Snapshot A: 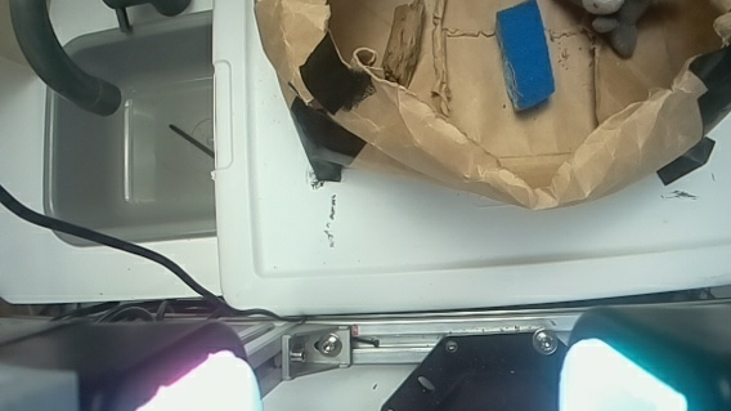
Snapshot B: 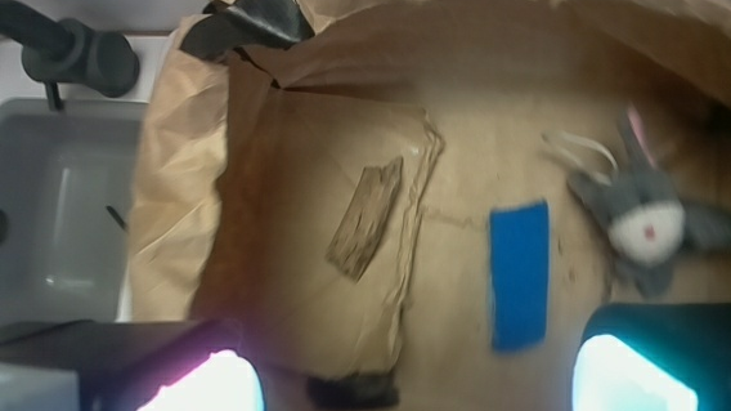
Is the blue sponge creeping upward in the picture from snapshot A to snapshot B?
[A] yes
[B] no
B
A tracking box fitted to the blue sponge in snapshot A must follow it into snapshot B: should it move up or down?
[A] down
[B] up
A
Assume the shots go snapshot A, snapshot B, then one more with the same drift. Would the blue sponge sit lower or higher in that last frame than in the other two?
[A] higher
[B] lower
B
